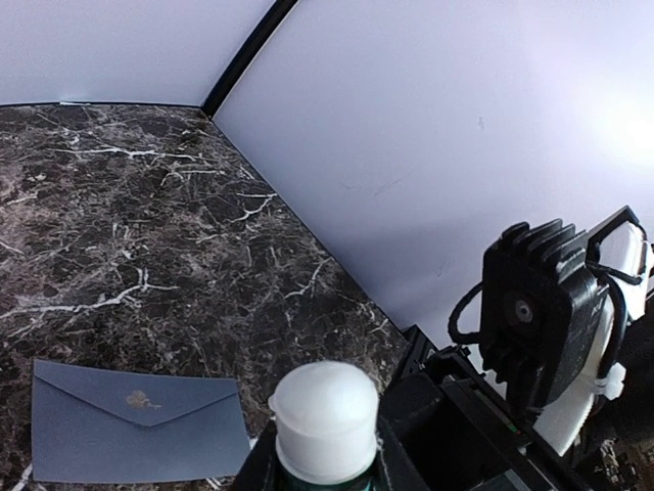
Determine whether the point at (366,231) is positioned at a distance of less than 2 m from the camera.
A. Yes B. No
A
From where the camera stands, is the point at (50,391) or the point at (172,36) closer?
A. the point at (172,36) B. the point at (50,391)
B
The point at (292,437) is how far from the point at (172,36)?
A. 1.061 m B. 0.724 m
B
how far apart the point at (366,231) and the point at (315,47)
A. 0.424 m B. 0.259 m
A
